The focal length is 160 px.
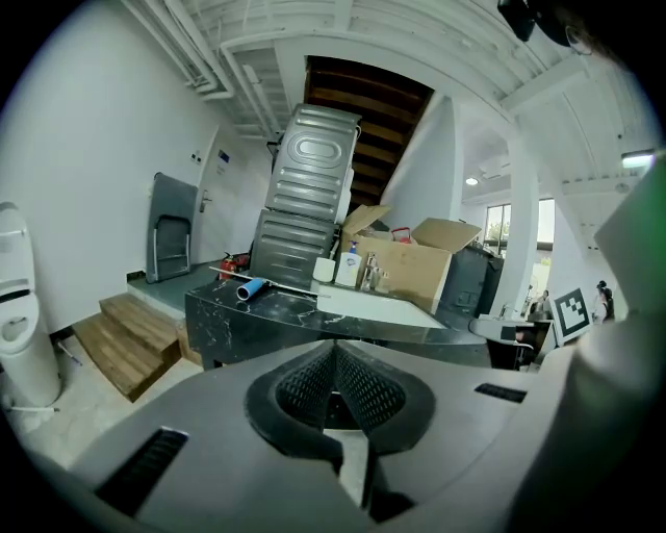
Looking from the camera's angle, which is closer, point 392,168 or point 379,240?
point 379,240

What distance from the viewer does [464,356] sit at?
0.32 m

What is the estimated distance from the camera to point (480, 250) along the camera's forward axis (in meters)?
1.13

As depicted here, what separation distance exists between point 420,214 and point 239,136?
3.23m

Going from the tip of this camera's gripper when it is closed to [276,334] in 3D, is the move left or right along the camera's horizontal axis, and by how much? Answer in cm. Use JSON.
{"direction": "left", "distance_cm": 12.0}

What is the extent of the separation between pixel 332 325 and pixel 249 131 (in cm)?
340.8

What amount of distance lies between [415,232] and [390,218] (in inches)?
39.67

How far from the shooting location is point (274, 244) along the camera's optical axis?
3.263 feet

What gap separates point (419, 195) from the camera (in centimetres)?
145.6

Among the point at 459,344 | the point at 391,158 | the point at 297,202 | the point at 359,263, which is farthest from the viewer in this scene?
the point at 391,158

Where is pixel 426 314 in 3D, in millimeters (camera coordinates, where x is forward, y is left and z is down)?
(525, -345, 186)

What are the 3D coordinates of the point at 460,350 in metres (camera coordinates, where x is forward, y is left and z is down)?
(0.314, -0.329, 0.221)

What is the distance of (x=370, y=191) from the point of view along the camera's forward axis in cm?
233.1

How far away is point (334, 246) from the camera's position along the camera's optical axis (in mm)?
1068

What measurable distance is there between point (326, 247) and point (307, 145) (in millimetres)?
711

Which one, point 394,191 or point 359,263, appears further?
point 394,191

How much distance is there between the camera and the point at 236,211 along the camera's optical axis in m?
2.85

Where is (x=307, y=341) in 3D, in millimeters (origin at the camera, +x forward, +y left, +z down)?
(287, 51, 150)

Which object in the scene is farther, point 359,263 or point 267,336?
point 359,263

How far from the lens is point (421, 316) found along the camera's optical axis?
1.622 ft

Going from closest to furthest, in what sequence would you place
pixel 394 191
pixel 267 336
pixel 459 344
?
pixel 267 336 → pixel 459 344 → pixel 394 191

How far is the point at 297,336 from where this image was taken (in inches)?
11.22

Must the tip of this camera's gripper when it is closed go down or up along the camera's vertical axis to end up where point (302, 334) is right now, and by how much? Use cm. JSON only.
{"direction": "down", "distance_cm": 8.0}

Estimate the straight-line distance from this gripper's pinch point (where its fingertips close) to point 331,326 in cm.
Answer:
21.8

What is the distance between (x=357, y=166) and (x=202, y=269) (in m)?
2.77

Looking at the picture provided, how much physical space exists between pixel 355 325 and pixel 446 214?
1201 mm

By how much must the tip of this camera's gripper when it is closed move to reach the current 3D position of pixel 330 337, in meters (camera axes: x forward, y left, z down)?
(0.178, 0.014, 0.087)
